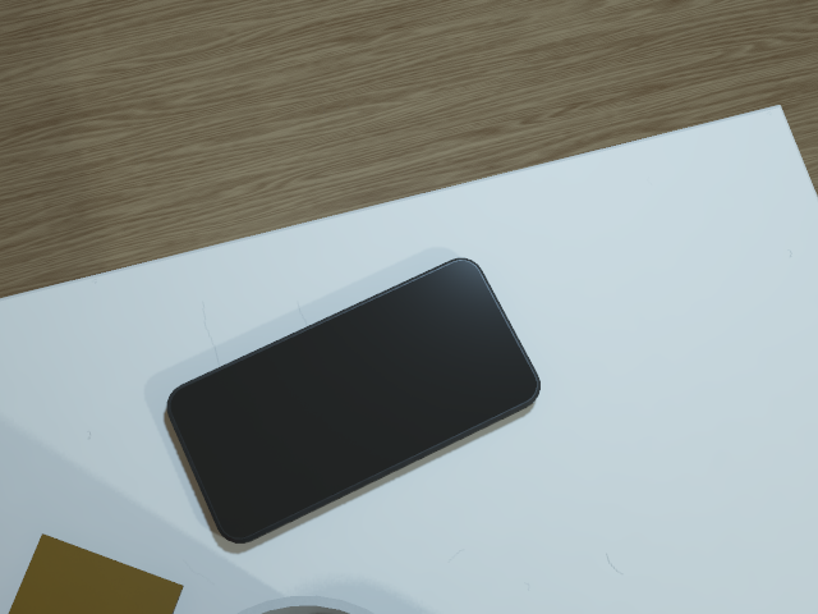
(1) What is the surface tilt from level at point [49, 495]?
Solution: 0°
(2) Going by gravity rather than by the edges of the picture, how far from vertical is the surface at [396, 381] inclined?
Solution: 90°
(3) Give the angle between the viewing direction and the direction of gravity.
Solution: 16°
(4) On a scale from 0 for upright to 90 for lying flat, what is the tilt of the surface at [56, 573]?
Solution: 90°
